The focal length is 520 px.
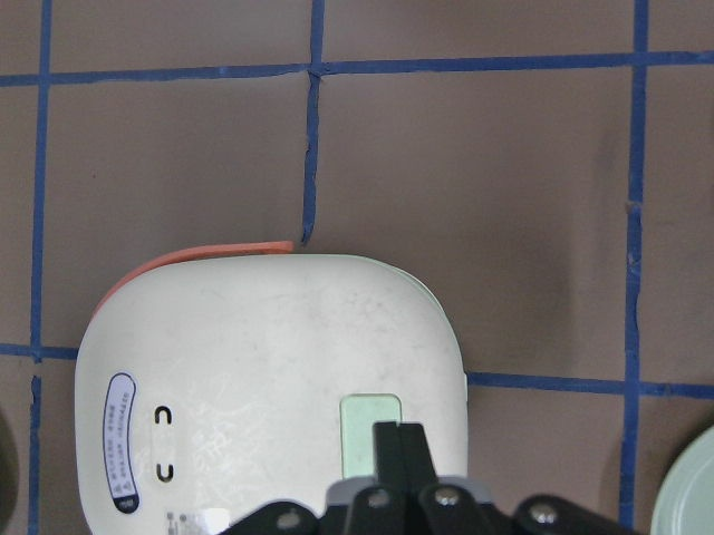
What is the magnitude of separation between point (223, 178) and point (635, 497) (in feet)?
1.289

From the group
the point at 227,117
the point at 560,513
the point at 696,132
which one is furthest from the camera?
the point at 227,117

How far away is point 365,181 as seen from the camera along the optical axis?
0.401 m

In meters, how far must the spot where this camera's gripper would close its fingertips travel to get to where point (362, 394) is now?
0.059

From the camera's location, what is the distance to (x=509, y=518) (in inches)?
4.43

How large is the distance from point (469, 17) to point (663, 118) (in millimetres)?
159

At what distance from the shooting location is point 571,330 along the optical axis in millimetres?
376

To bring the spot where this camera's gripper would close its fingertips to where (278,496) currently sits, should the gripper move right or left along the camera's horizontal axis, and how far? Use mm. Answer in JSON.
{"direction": "left", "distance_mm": 48}

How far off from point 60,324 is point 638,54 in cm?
50.9

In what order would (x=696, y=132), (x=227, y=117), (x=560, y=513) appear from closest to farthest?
(x=560, y=513)
(x=696, y=132)
(x=227, y=117)

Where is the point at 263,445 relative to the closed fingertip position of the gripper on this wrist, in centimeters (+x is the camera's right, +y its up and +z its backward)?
(-5.4, -1.9, -6.5)

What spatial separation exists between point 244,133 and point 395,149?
0.124m

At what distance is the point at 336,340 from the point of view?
0.732 feet

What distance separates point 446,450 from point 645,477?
0.230 m

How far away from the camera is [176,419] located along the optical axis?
23.0 cm

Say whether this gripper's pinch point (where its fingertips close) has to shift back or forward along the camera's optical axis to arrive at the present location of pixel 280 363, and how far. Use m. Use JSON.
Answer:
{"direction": "forward", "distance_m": 0.066}

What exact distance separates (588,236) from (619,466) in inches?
6.57

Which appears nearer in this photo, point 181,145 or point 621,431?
point 621,431

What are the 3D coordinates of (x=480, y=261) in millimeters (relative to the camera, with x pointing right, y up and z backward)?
(87, 2, -387)

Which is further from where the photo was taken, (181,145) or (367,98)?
(181,145)

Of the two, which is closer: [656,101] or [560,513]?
[560,513]

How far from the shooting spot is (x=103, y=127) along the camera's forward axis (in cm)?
43.9

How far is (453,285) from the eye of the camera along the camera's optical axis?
39.0 centimetres

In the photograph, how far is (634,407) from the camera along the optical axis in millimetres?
368

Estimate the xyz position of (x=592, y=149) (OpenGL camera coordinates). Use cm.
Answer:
(16.6, 8.3, -37.4)

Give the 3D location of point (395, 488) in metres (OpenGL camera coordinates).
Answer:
(0.007, -0.051, -0.116)

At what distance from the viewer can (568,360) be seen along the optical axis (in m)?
0.376
